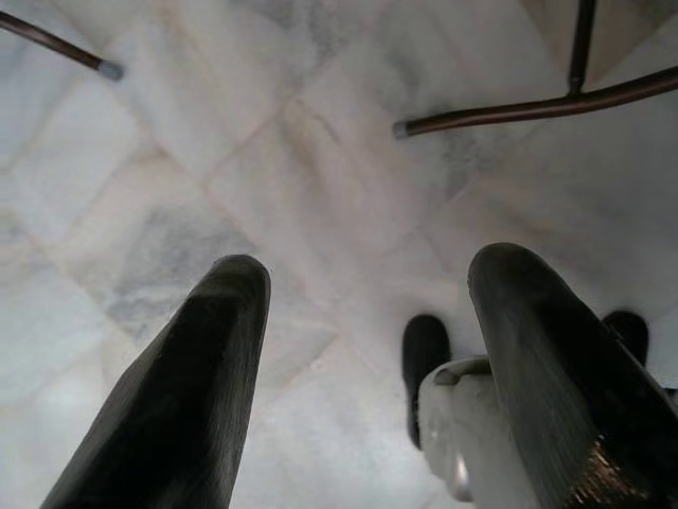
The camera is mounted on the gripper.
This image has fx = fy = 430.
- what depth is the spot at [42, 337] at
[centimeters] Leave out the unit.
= 67.5
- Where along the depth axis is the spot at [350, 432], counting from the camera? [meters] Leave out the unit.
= 0.632
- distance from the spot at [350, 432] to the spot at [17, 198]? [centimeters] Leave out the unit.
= 63.3
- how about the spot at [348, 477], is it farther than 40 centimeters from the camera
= yes
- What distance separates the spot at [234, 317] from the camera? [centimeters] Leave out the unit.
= 7.1
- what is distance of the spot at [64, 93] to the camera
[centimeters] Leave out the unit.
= 66.8
